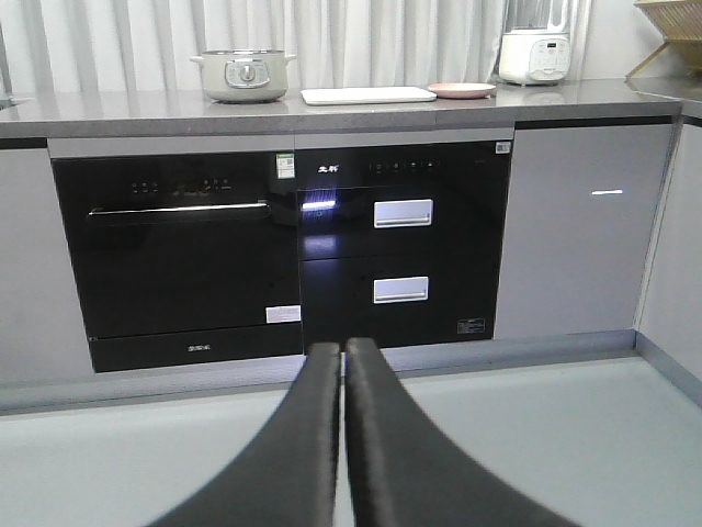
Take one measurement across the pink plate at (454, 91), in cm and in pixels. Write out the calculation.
Actual span ≈ 18.5 cm
Edge pixels: (429, 91), (494, 91)
Apparent span = 494 - 429 = 65 px
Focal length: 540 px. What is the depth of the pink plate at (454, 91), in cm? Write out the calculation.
Distance from the camera = focal length × actual span / apparent span = 540 × 18.5 / 65 = 153.7 cm
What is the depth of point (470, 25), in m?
1.93
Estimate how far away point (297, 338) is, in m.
1.60
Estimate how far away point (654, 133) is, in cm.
150.2
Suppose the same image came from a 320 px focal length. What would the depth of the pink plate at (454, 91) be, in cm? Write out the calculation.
Distance from the camera = focal length × actual span / apparent span = 320 × 18.5 / 65 = 91.1 cm
